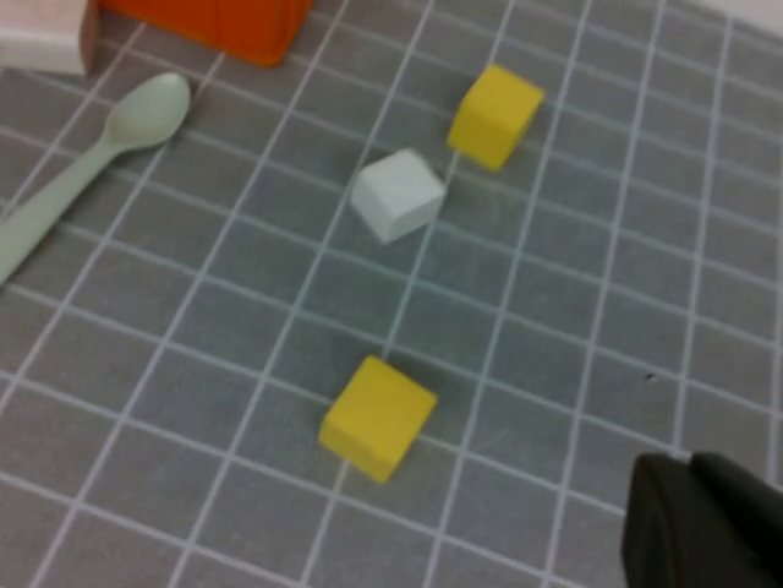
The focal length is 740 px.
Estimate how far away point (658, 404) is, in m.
0.380
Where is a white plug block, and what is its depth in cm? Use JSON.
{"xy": [50, 36], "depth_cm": 39.0}
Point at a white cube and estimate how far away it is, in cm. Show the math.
Position in the image: (398, 195)
Edges: (365, 220), (429, 169)
Size in the image = √((429 - 365)² + (220 - 169)²) = 82 px
Physical size ≈ 4.3 cm
Depth = focal length · physical size / size in the image = 740 · 4.3 / 82 = 38.8 cm
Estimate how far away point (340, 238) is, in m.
0.393
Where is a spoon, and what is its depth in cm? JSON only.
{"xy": [144, 119], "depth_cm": 40.2}
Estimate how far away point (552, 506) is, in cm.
34.5
